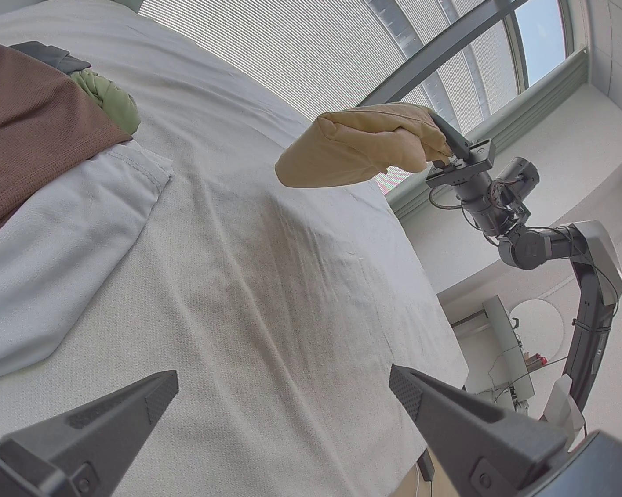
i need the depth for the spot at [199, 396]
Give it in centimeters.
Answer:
15.0 centimeters
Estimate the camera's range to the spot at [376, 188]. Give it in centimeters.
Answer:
143.5 centimeters
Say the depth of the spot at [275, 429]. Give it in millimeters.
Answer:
182 millimeters
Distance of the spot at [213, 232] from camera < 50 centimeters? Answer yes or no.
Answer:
yes
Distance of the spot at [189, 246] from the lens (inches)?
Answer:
8.9 inches
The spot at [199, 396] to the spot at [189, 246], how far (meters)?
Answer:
0.153 meters
